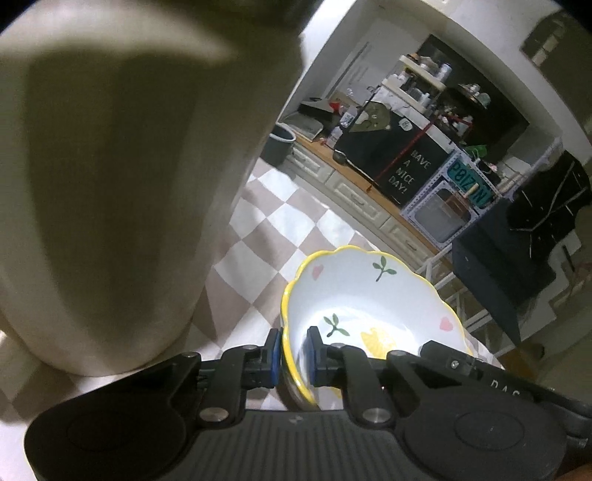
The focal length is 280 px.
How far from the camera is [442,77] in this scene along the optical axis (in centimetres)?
118.1

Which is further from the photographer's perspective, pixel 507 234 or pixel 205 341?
pixel 507 234

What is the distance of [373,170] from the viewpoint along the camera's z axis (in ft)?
5.532

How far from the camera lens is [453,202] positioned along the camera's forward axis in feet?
4.858

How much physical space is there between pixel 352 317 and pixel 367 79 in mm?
2117

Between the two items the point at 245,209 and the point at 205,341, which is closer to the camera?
the point at 205,341

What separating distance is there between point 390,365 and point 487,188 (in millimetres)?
1787

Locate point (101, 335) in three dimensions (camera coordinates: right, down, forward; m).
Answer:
(-0.076, 0.025, 0.087)

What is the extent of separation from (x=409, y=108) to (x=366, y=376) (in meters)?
1.778

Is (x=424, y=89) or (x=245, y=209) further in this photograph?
(x=424, y=89)

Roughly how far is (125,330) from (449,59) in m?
2.195

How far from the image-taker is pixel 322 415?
6.1 cm

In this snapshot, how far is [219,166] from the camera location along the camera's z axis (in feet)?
0.222

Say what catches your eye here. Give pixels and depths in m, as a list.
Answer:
- white bowl (374, 307): 0.206 m
- checkered tablecloth (266, 236): 0.240 m

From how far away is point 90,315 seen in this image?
0.243ft

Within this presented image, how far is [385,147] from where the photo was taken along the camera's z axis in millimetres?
1572

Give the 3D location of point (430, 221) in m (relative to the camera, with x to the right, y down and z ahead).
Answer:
(0.882, -0.320, 1.631)

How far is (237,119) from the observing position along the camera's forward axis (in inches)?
2.31
